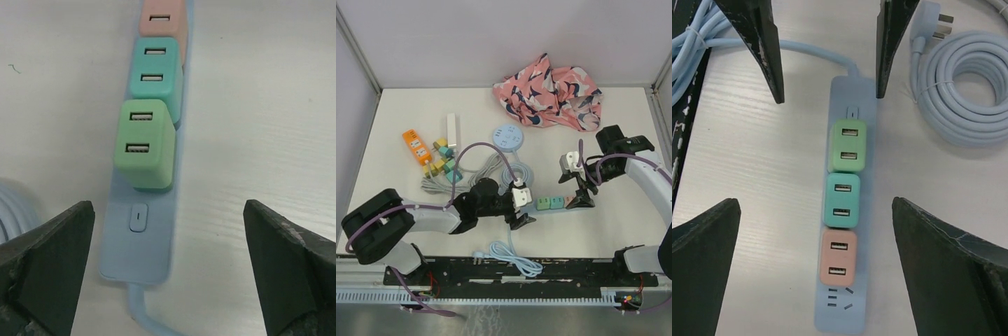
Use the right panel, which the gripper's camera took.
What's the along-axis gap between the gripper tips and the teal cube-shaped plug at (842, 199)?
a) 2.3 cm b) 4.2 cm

b

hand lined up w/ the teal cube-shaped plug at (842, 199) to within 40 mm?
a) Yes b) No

b

